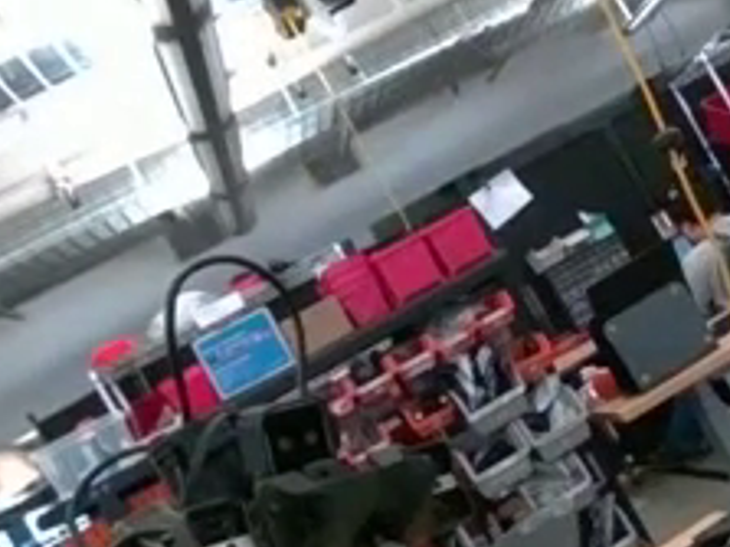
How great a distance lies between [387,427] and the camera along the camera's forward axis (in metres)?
2.428

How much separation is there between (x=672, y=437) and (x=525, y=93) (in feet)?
5.822

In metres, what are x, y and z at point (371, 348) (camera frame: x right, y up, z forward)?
(0.026, -0.174, 2.448)

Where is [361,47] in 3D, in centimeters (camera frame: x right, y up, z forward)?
(1.5, 94.7, 465.2)

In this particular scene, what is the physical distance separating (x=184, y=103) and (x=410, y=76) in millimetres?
1057

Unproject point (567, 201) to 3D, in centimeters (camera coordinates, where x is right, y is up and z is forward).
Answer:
(99.6, 34.8, 509.6)

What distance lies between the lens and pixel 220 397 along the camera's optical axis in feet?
7.905

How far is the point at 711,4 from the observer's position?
16.342 feet

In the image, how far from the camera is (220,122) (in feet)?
14.454

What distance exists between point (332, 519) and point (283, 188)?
4.492 m

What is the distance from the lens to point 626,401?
2.378 meters

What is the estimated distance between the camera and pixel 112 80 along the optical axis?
4.186 meters

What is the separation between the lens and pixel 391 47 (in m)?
4.696

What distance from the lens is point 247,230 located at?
5.005 metres

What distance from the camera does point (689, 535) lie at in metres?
0.878

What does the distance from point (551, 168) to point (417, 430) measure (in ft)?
9.693
